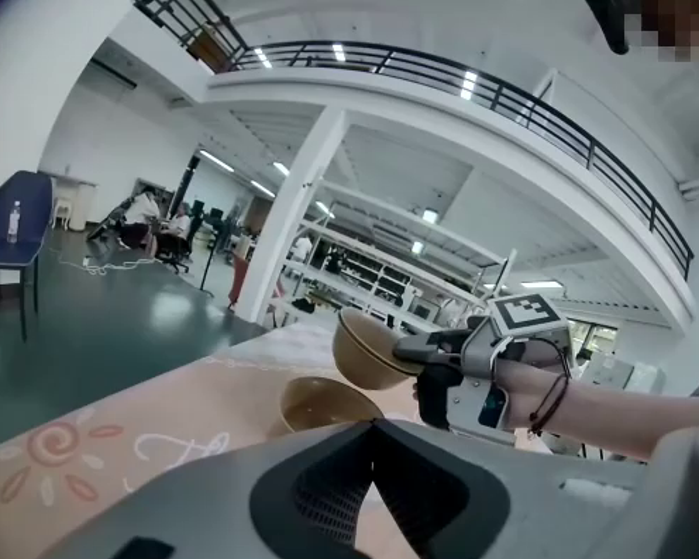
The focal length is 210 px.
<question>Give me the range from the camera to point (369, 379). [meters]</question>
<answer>0.227</answer>
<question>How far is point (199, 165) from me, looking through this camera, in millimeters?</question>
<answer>5292</answer>
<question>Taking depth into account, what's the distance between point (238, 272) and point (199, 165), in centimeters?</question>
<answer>524.8</answer>
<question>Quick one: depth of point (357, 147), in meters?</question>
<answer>3.065</answer>
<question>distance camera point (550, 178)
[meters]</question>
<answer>1.424</answer>
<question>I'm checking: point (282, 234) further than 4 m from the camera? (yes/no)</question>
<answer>No</answer>
